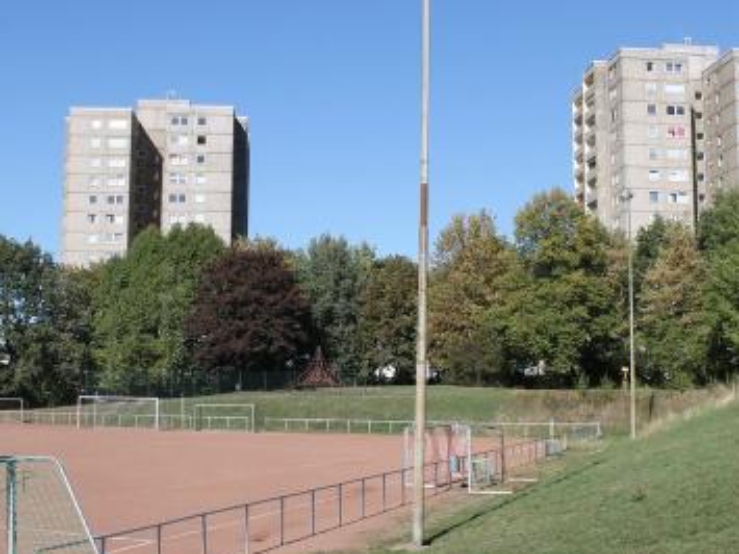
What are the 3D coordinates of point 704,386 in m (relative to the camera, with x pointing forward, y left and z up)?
(62.03, -20.66, -6.76)

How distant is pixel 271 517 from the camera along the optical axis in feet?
86.0

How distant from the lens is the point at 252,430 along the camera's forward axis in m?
64.3

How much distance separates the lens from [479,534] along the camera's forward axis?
1868 cm

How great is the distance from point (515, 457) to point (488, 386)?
33.5 metres

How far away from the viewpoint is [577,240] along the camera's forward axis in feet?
230

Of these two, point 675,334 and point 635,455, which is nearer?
point 635,455

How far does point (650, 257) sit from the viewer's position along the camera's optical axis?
76817 mm

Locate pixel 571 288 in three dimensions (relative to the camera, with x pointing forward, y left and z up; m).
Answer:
(68.67, -13.80, -0.80)

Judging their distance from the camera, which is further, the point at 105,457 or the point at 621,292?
the point at 621,292

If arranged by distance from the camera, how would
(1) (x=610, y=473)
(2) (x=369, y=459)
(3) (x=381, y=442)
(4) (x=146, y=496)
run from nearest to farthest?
(1) (x=610, y=473) < (4) (x=146, y=496) < (2) (x=369, y=459) < (3) (x=381, y=442)

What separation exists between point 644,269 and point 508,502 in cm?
5392

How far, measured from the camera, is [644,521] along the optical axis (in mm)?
14008

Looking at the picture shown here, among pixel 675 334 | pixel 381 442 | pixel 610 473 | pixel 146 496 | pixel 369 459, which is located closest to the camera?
pixel 610 473

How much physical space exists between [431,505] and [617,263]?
162ft

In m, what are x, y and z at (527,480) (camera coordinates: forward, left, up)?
(30.75, -4.87, -6.26)

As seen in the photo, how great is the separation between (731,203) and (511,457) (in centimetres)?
3749

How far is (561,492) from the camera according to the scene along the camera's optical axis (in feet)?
76.2

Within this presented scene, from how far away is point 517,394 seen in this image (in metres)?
62.1

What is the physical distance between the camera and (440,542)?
61.6 feet

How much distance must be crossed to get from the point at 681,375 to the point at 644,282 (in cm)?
957

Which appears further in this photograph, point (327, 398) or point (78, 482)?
point (327, 398)

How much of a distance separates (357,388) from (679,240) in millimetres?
25763
